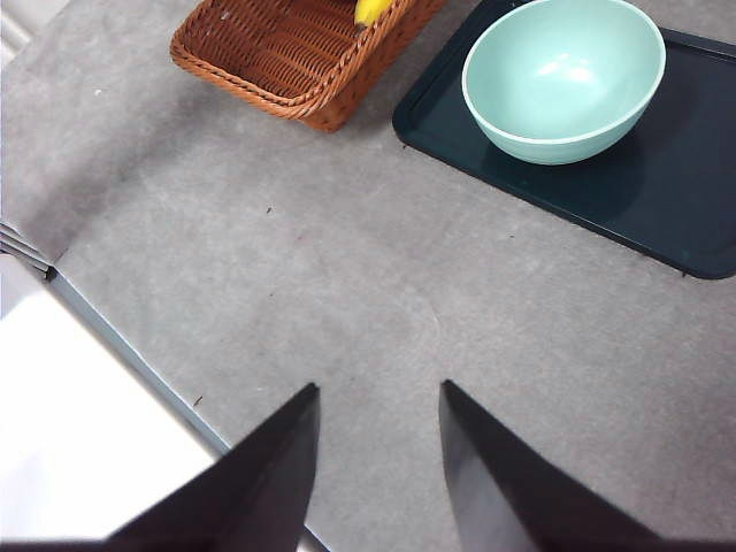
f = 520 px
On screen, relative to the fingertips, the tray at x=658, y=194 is higher.
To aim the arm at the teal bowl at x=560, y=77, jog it 5.3 inches right and 2.7 inches up.
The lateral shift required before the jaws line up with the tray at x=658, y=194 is 7.0 inches right.
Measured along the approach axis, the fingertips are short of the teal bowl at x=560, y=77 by 11.9 inches.
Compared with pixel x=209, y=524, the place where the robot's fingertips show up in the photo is higher.
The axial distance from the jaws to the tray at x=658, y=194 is 8.7 inches.
